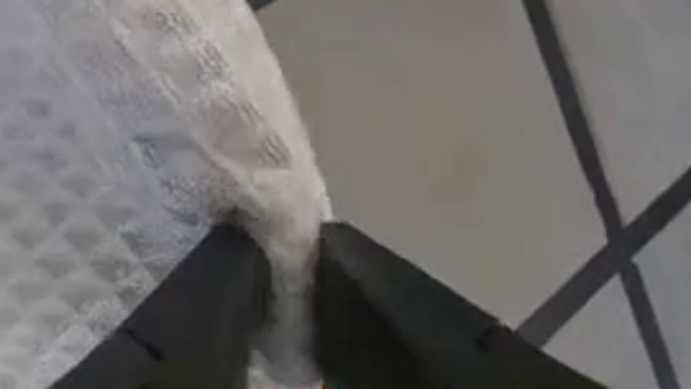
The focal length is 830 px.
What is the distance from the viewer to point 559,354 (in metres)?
1.81

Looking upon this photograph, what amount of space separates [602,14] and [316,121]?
2.915 feet

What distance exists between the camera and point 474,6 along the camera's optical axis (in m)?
1.65

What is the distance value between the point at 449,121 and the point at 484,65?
0.527 ft

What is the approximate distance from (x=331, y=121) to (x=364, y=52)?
0.15 metres

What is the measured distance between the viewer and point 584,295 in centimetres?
186.4

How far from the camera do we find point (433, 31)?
1571 mm

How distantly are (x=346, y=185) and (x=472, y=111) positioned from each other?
14.01 inches

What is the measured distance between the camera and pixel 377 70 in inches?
58.01

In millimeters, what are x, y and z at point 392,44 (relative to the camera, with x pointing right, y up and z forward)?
(81, 271, 1499)

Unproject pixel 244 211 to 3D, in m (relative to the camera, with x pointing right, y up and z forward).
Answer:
(-0.014, -0.002, 0.114)

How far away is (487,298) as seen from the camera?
5.444 ft

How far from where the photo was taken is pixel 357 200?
56.51 inches

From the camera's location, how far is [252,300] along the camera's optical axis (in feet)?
0.29

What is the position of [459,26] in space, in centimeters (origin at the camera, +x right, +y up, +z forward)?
(21.4, 32.6, 162.0)

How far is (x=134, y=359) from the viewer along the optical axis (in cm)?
6.6

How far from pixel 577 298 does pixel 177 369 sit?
186.0cm
